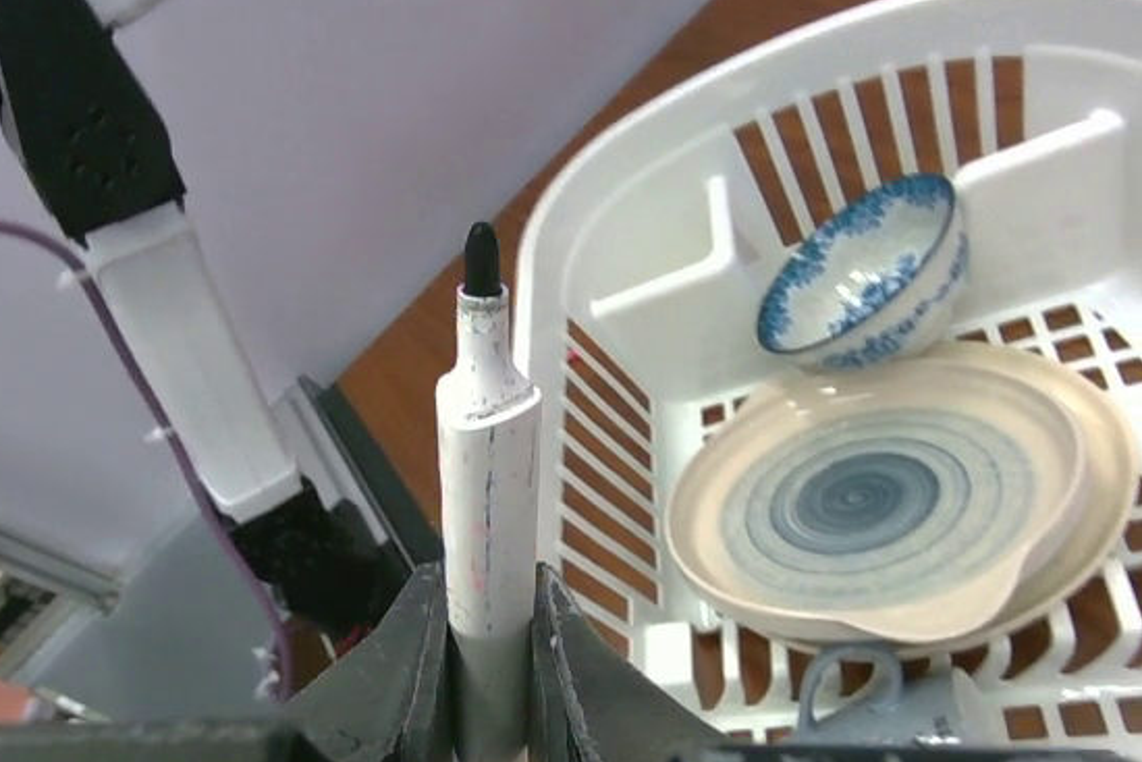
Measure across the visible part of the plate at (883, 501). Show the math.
True span ~ 18.5 cm
Edge pixels: (671, 499), (1084, 499)
Span in the image = 1084 - 671 = 413 px
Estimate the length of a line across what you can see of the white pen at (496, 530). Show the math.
True span ~ 1.2 cm
Edge pixels: (443, 530), (536, 530)
Span in the image = 536 - 443 = 93 px
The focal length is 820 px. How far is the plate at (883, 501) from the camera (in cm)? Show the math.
Distance from the camera = focal length * true span / span in the image = 820 * 18.5 / 413 = 36.7 cm
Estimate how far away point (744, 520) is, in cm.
41.9
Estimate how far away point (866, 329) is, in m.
0.39
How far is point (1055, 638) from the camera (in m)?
0.34
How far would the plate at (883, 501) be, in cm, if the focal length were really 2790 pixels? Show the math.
Distance from the camera = focal length * true span / span in the image = 2790 * 18.5 / 413 = 125.0 cm
